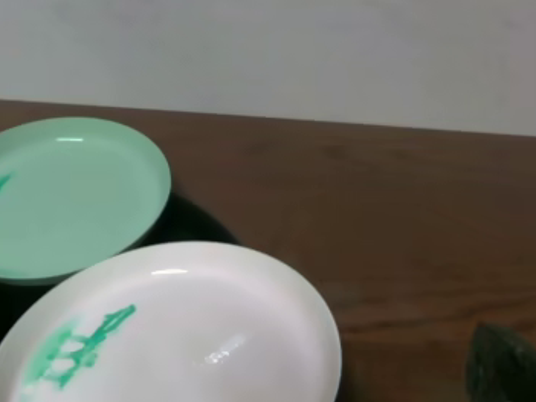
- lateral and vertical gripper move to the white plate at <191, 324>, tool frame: 1.3cm left and 12.8cm down.
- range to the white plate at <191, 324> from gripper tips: 20.8cm.
